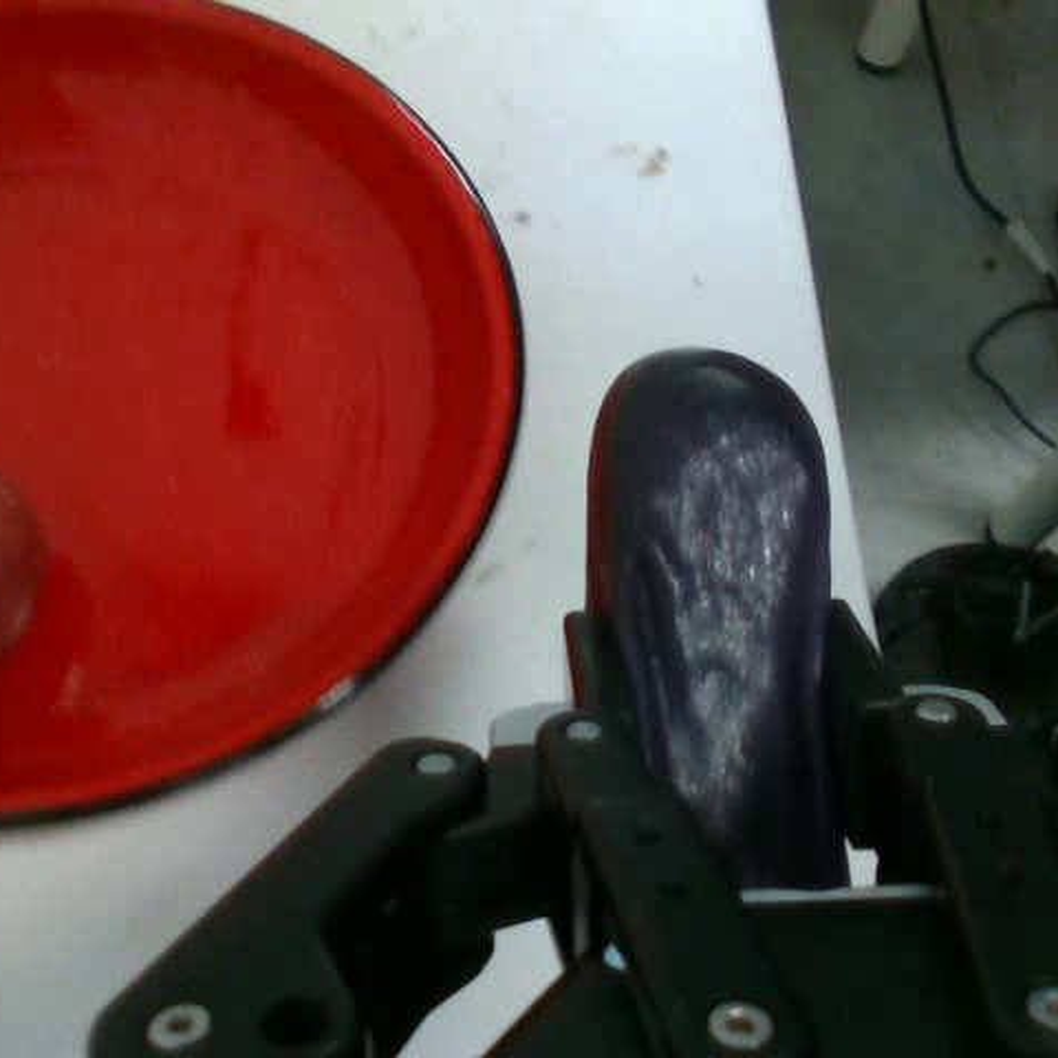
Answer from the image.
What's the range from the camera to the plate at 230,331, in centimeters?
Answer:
Approximately 38 cm.
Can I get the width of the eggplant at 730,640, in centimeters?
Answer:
Approximately 3 cm.
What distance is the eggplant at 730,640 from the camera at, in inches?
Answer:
Approximately 7 in.
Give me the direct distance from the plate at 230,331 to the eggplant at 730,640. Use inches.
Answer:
Approximately 10 in.
